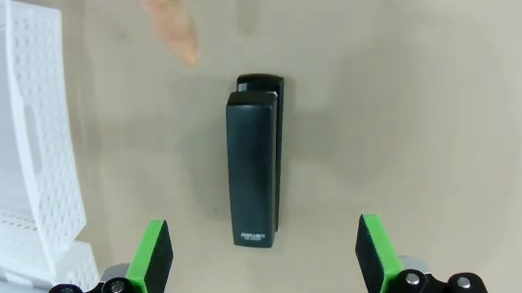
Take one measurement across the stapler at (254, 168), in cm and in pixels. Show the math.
Physical size ≈ 12.0 cm
Opposite edges: (254, 74), (254, 247)
Size in the image = 247 − 74 = 173 px
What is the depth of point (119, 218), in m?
0.288
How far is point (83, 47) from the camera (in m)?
0.253
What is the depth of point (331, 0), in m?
0.225
